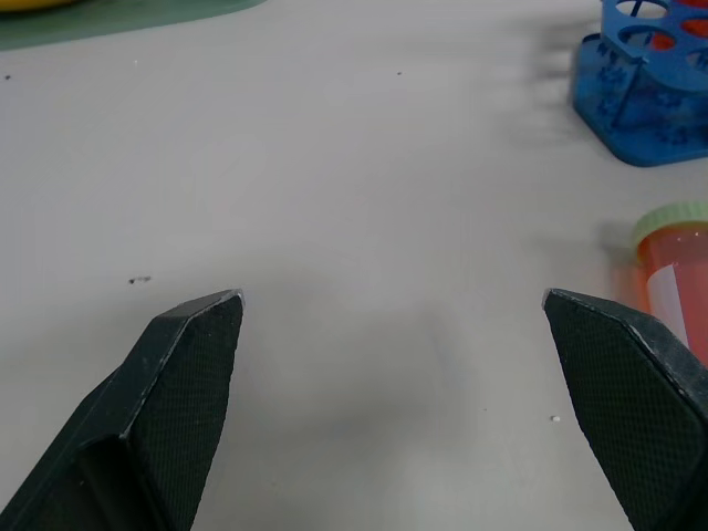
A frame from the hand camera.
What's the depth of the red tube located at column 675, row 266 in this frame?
It's about 15.9 cm away.
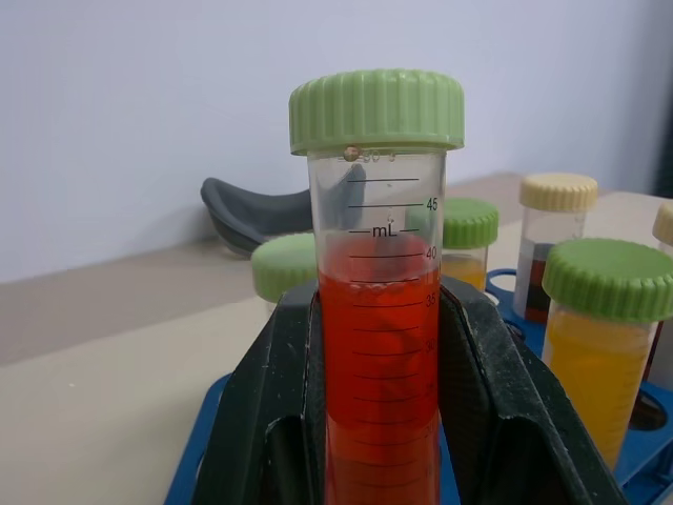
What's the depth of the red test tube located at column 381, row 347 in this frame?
It's about 7.5 cm away.
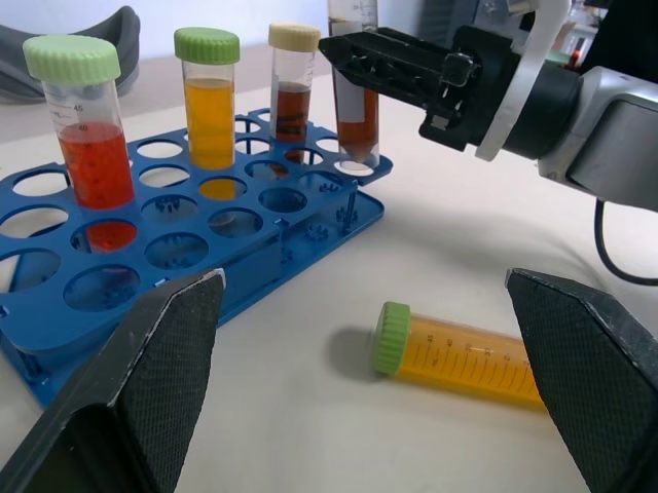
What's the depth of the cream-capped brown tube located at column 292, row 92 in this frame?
It's about 27.6 cm away.
